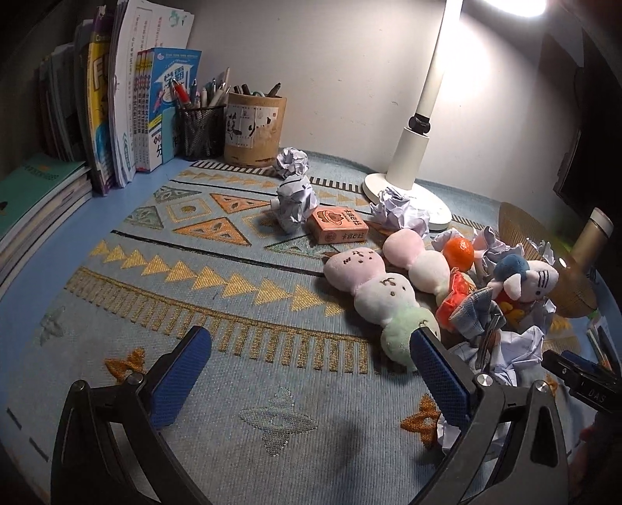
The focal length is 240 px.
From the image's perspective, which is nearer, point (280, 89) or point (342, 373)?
point (342, 373)

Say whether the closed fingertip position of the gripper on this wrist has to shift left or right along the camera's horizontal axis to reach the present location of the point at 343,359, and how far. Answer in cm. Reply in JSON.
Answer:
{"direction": "right", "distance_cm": 2.4}

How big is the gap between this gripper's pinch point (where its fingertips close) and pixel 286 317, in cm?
4.3

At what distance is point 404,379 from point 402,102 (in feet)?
1.397

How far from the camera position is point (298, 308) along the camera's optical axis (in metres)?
0.177

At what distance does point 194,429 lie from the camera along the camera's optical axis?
0.321 ft

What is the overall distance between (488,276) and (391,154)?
305 mm

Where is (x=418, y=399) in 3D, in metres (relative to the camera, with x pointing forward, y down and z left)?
(0.132, 0.097, -0.077)

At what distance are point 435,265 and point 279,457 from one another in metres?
0.200

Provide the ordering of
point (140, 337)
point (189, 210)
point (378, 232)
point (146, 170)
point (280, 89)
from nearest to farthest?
point (140, 337), point (189, 210), point (378, 232), point (146, 170), point (280, 89)

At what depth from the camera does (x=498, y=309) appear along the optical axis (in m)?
0.140

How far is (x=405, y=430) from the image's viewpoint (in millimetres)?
115

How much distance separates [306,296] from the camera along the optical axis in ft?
0.616

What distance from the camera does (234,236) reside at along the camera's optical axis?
0.745ft

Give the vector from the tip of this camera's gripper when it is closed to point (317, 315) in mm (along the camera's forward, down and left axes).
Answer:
(45, 7, -7)

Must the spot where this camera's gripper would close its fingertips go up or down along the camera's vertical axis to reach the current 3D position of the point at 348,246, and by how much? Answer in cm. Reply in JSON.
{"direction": "up", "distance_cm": 4.8}

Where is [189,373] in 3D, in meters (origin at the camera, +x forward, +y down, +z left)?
(0.082, 0.047, 0.049)

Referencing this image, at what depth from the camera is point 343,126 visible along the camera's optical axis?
38.3cm

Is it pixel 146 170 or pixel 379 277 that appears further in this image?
pixel 146 170

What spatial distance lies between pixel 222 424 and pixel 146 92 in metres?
0.393

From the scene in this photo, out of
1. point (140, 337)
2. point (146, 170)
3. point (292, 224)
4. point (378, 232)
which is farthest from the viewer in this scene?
point (146, 170)

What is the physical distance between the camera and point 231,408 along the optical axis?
0.372ft

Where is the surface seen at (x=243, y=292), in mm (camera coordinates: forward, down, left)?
(179, 26, 50)

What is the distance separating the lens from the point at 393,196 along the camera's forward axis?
0.249 metres

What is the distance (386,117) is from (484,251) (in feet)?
0.989

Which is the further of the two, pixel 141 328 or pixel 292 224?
pixel 292 224

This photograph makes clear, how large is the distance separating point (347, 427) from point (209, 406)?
0.082 meters
